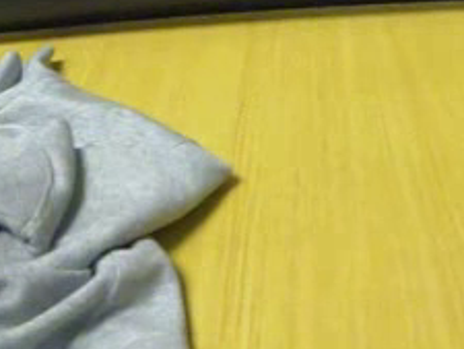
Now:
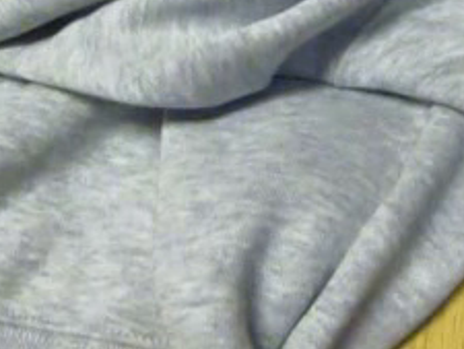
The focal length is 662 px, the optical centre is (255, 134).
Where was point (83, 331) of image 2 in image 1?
out of view
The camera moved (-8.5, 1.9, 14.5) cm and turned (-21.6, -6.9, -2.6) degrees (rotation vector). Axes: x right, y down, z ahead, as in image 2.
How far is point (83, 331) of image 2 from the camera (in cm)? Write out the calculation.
Match in image 1: out of view, so can't triangulate
Estimated depth ~ 16.5 cm
